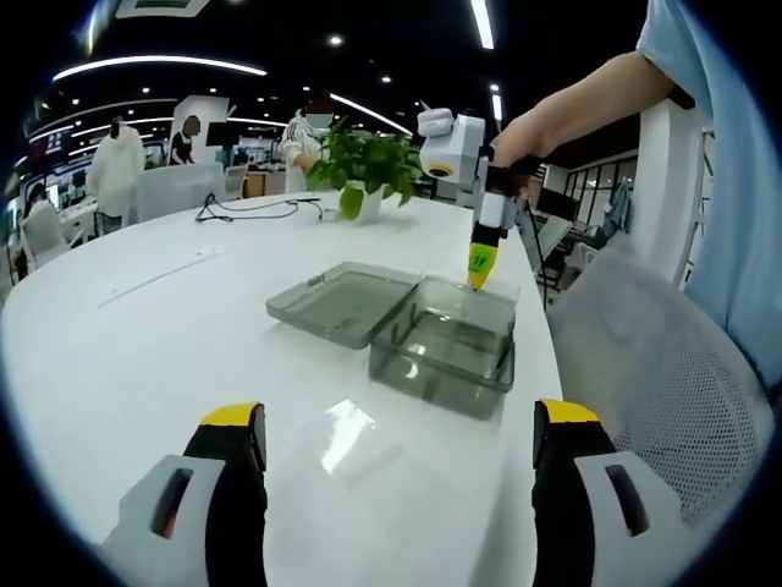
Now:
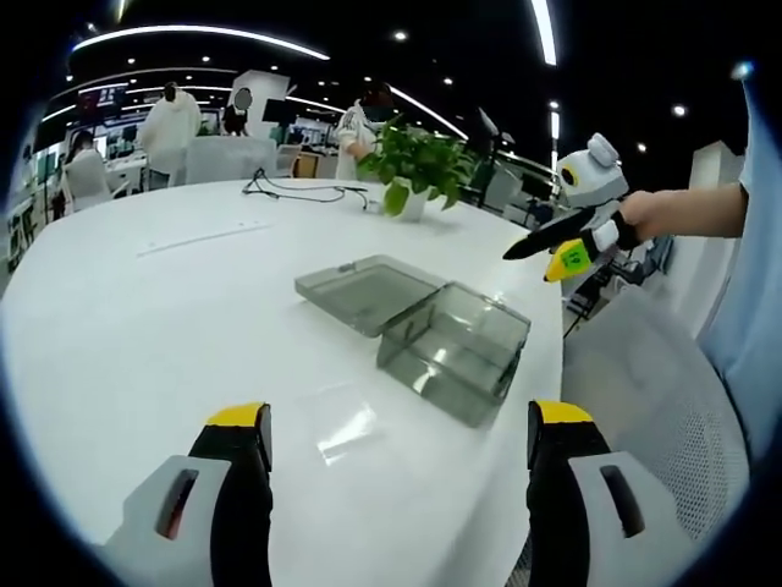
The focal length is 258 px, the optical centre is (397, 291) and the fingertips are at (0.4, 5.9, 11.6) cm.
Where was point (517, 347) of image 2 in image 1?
[508, 329]
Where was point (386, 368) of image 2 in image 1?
[380, 378]
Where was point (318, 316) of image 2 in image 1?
[296, 336]
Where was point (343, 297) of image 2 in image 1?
[320, 312]
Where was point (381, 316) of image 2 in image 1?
[365, 324]
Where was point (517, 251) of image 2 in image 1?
[478, 234]
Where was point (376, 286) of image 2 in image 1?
[351, 294]
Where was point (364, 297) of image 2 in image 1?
[341, 308]
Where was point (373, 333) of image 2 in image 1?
[359, 344]
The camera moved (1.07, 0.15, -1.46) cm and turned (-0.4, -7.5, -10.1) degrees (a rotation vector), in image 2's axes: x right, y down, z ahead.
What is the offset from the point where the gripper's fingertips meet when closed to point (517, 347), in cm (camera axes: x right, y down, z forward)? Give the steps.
Same point in image 1: (508, 329)
Lens distortion: too large to triangulate
Depth by eye ≈ 23.3 cm
Right of the camera ≈ 12.0 cm
Down from the camera ≈ 5.6 cm
Offset = (right, down, depth) - fingertips = (12.0, 5.6, 23.3) - (0.4, 5.9, 11.6) = (11.6, -0.3, 11.7) cm
Is that point where the fingertips would close? no
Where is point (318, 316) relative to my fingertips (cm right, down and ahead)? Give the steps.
Same point in image 1: (296, 336)
Lens distortion: small
Without the rotation = (296, 336) rotated by (0.4, 7.5, 10.1) degrees = (327, 318)
Disparity in x = 327 - 318 = 9 px, too small to triangulate
Depth by eye ≈ 27.7 cm
Right of the camera ≈ -8.8 cm
Down from the camera ≈ 2.7 cm
Offset = (right, down, depth) - fingertips = (-8.8, 2.7, 27.7) - (0.4, 5.9, 11.6) = (-9.2, -3.2, 16.1) cm
Is that point where the fingertips would close? no
